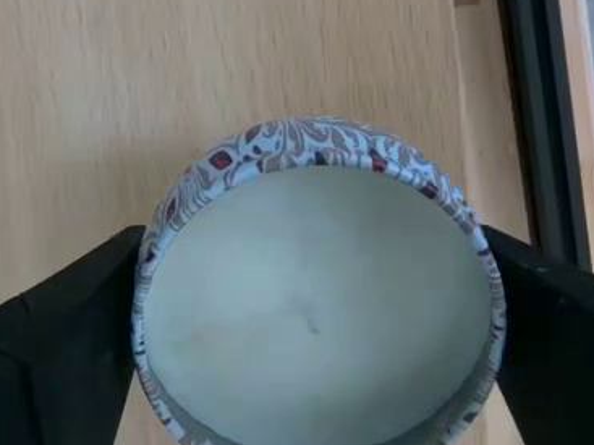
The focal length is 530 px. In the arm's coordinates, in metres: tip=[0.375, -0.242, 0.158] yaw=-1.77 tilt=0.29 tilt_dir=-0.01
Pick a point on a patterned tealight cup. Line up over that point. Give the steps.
Patterned tealight cup: at (318, 313)
Spot straight below the gripper: (317, 257)
Error right in the image ≈ -0.001 m
Error up in the image ≈ -0.005 m
Image right, in the arm's axes = (cos(yaw), sin(yaw)) = (cos(-1.77), sin(-1.77)) = (-0.198, -0.980)
Image up, in the arm's axes = (-sin(yaw), cos(yaw)) = (0.980, -0.198)
Move = error right × image right + error up × image up = -0.001 × (-0.198, -0.980) + (-0.005) × (0.980, -0.198) = (-0.005, 0.002) m
Goal = tip + move = (0.375, -0.242) + (-0.005, 0.002) = (0.370, -0.240) m
Distance to move = √((-0.005)² + 0.002²) = 0.005 m
Lined up before the move (within 0.02 m)? 0.005 < 0.02, so yes
